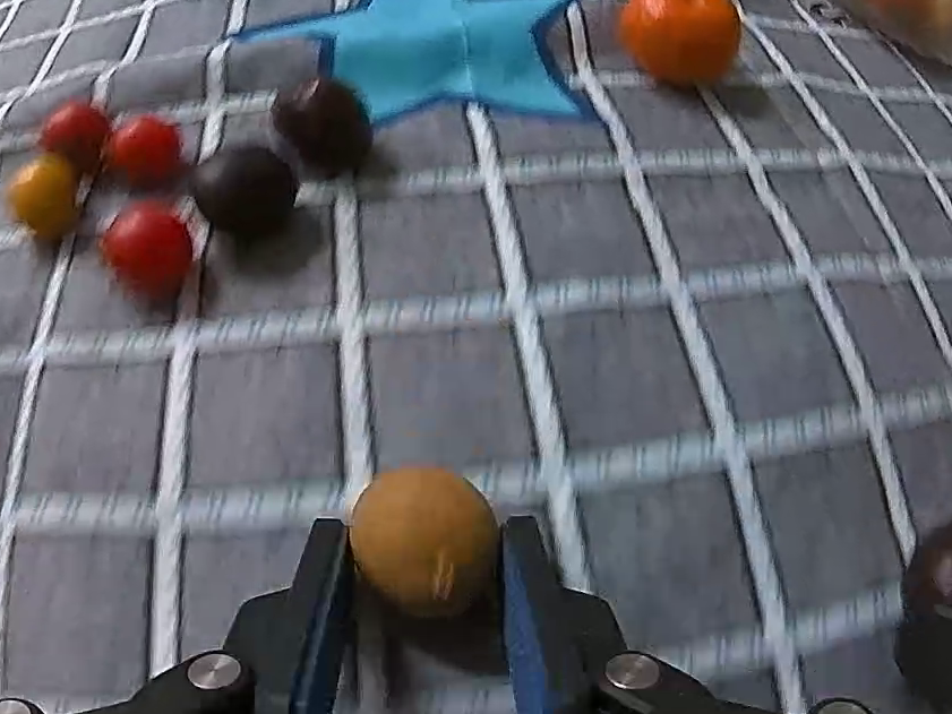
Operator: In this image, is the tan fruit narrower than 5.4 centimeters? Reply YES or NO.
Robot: YES
